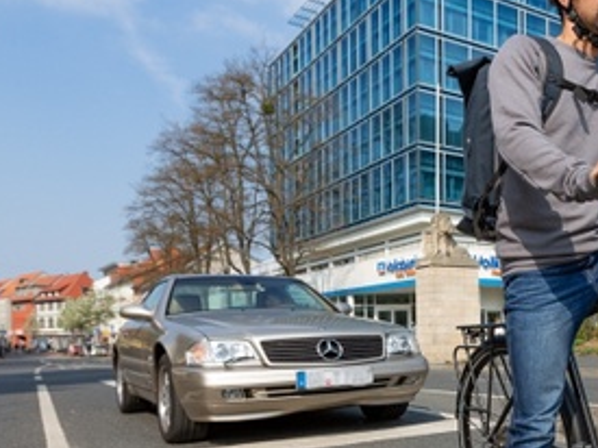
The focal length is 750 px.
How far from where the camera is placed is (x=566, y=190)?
1911 mm

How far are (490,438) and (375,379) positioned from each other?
97.0 inches

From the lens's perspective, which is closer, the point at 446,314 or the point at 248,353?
the point at 248,353

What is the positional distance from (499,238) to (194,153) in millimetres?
34296

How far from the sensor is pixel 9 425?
7.47 m

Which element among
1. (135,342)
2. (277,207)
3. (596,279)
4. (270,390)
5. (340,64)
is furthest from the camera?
(340,64)

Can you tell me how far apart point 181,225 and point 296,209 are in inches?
251

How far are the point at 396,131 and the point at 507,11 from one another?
29.5 feet

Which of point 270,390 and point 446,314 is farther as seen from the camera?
point 446,314

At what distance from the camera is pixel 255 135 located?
36.1m

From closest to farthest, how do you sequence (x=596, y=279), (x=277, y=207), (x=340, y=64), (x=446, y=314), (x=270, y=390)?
(x=596, y=279) → (x=270, y=390) → (x=446, y=314) → (x=277, y=207) → (x=340, y=64)

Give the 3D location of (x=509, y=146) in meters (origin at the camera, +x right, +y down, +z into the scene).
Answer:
(0.61, -0.23, 2.11)

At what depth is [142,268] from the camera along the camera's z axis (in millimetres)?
48249

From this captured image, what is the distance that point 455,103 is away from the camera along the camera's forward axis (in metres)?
38.4

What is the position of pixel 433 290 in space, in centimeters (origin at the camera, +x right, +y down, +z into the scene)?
(401, 193, 2187)

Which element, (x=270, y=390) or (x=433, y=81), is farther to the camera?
(x=433, y=81)

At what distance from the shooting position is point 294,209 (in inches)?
1402

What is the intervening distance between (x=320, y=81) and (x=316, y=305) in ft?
148

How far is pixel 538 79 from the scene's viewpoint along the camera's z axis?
7.60 feet

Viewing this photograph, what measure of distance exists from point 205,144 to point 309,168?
15.0 feet

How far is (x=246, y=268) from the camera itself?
3761 cm

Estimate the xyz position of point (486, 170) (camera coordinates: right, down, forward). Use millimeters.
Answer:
(630, -185, 2476)

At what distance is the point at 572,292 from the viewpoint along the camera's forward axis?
230 cm
